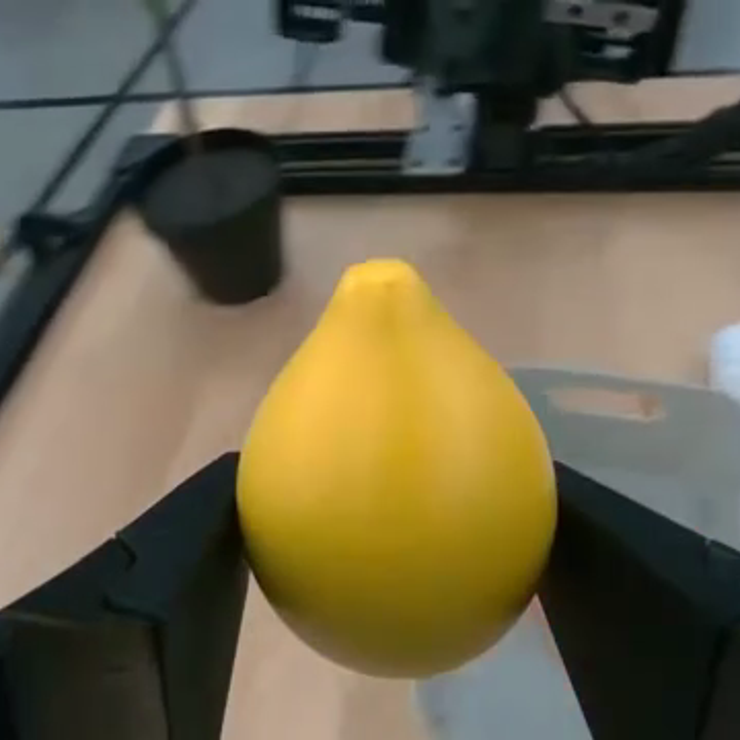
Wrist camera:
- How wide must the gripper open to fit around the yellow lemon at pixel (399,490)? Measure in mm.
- Approx. 40 mm.
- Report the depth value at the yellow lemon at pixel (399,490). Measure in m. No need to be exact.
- Approx. 0.07 m.
